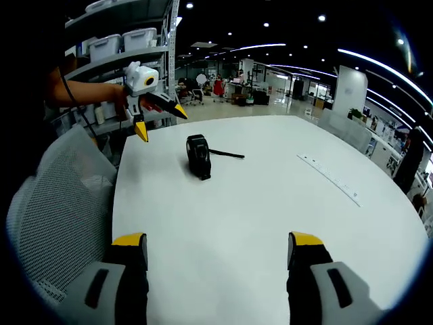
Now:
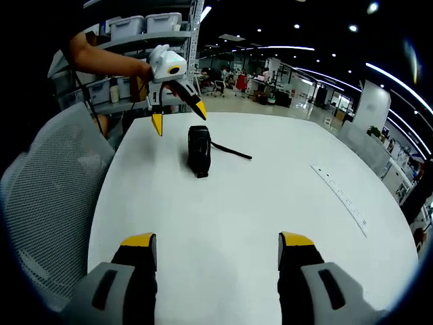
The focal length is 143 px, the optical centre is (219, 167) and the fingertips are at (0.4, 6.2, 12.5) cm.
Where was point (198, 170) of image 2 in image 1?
[201, 174]
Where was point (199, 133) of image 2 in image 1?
[197, 141]
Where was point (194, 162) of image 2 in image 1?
[196, 167]
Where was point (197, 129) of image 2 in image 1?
[194, 138]
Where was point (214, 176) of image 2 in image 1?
[214, 177]
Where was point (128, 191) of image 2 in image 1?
[141, 202]
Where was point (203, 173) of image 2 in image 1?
[207, 174]
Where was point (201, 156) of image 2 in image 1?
[203, 161]
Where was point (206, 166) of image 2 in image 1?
[207, 169]
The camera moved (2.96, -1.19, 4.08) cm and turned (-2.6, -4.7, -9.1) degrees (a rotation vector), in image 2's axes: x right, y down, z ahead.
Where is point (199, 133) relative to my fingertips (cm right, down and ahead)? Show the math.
In image 1: (197, 141)
Lens distortion: small
Corrected for the turn = (197, 141) rotated by (2.6, 4.7, 9.1) degrees = (214, 132)
Disparity in x = 214 - 199 = 15 px
Pixels from centre = 214 - 219 = -5 px
Depth = (focal length * move right - pixels from centre * move ahead) / disparity = (143 * 2.96 - (-5) * 4.08) / 15 = (423.28 - (-20.4)) / 15 = 443.68 / 15 = 29.6 cm
Right of the camera ≈ -4.1 cm
Down from the camera ≈ -7.4 cm
From the fingertips = (right, down, depth) - fingertips = (-4.1, -7.4, 29.6) - (0.4, 6.2, 12.5) = (-4.5, -13.6, 17.1) cm
If I closed now, would that point be between the fingertips? no
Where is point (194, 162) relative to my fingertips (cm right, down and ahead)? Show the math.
In image 1: (196, 167)
Lens distortion: small
Corrected for the turn = (196, 167) rotated by (2.6, 4.7, 9.1) degrees = (209, 158)
Disparity in x = 209 - 194 = 15 px
Pixels from centre = 209 - 219 = -10 px
Depth = (focal length * move right - pixels from centre * move ahead) / disparity = (143 * 2.96 - (-10) * 4.08) / 15 = (423.28 - (-40.8)) / 15 = 464.08 / 15 = 30.9 cm
Right of the camera = (x - centre x) * depth / focal length = (194 - 219) * 30.9 / 143 = -5.4 cm
Down from the camera = (y - centre y) * depth / focal length = (162 - 167) * 30.9 / 143 = -1.1 cm
From the fingertips = (right, down, depth) - fingertips = (-5.4, -1.1, 30.9) - (0.4, 6.2, 12.5) = (-5.8, -7.3, 18.4) cm
If I closed now, would that point be between the fingertips? no
